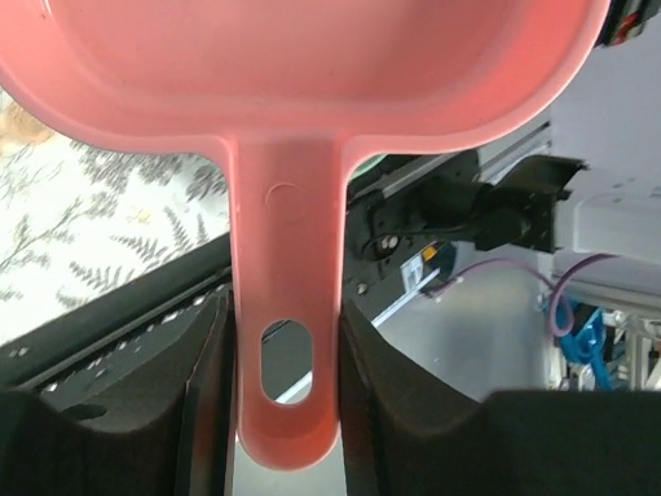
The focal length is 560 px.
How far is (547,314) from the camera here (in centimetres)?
86.7

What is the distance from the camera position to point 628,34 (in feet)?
1.038

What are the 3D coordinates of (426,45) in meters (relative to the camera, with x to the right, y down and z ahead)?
(0.025, -0.053, 0.145)

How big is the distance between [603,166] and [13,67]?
0.805 m

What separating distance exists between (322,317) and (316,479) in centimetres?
44.6

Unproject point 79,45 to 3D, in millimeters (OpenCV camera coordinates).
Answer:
(-65, -52, 138)

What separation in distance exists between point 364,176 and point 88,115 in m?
0.418

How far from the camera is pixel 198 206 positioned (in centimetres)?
39.2

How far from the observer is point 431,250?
62.1 cm

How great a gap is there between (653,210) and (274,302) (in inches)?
16.86

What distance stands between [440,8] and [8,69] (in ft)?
0.344

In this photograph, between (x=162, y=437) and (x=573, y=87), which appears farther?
(x=573, y=87)

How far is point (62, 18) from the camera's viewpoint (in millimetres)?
135

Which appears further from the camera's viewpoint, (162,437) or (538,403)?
(162,437)

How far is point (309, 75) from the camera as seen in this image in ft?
0.482

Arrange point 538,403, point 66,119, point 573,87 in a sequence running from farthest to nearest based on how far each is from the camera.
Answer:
1. point 573,87
2. point 66,119
3. point 538,403

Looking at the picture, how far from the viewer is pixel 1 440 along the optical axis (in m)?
0.032

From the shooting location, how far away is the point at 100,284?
34.5 centimetres

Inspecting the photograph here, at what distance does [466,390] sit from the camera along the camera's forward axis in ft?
2.406

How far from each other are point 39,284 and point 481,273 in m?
0.540

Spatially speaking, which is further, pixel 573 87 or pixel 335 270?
pixel 573 87

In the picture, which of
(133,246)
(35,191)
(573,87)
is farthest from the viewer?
(573,87)

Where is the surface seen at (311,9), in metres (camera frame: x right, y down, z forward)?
(-0.005, -0.062, 0.142)
